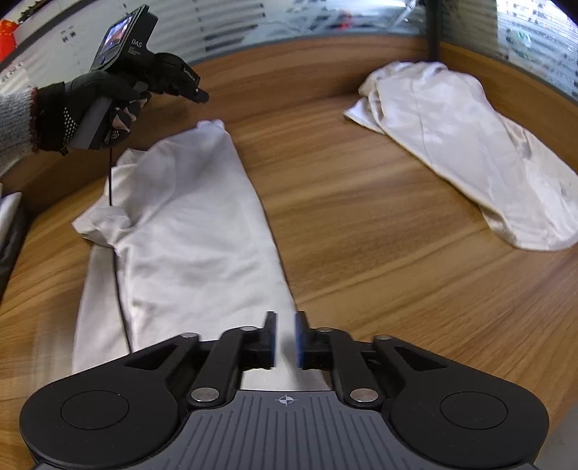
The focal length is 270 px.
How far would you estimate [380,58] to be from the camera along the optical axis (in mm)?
421

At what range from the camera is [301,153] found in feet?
1.117

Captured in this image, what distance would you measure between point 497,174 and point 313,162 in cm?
24.8

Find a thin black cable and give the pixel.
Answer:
(117,283)

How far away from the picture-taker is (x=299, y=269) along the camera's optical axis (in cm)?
22.7

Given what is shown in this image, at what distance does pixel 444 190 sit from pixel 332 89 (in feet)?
1.068

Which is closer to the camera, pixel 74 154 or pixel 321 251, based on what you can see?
pixel 321 251

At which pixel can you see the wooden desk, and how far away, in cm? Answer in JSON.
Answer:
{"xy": [379, 260], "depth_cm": 22.0}

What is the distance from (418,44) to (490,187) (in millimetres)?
408

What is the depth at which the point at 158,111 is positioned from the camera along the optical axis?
1.255 ft

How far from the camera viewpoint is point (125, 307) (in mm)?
222

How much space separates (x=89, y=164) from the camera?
39.3cm

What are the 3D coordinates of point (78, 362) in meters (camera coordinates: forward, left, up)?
(0.187, 0.206, -0.109)

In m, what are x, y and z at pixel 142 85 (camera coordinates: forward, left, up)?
(0.250, 0.180, 0.204)

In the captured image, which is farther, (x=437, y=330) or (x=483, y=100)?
(x=483, y=100)

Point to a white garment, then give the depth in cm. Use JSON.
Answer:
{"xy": [188, 231], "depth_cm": 26.8}

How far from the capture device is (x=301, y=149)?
0.345m

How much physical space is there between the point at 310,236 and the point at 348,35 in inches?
16.53

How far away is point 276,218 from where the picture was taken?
26.8 centimetres

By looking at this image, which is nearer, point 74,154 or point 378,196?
point 378,196
